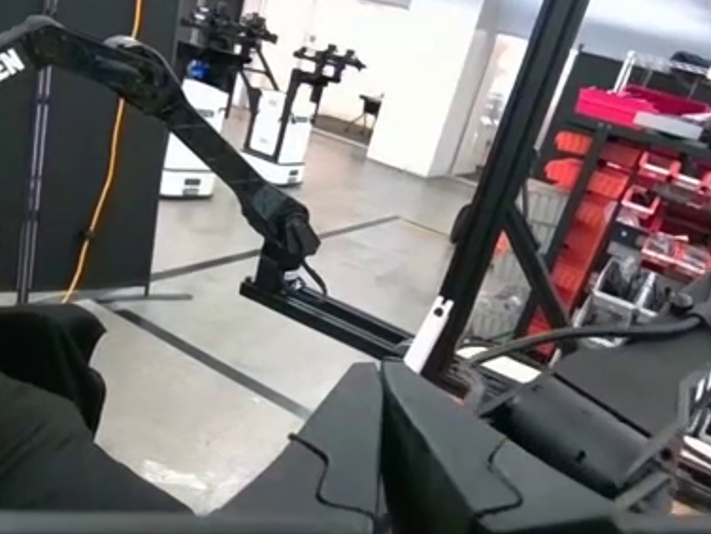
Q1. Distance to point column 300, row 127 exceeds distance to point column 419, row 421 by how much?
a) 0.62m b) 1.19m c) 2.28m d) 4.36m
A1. d

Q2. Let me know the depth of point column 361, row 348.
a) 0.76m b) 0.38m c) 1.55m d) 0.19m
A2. a

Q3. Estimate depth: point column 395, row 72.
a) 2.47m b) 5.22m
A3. b

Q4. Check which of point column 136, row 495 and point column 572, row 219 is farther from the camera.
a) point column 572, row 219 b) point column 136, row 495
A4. a

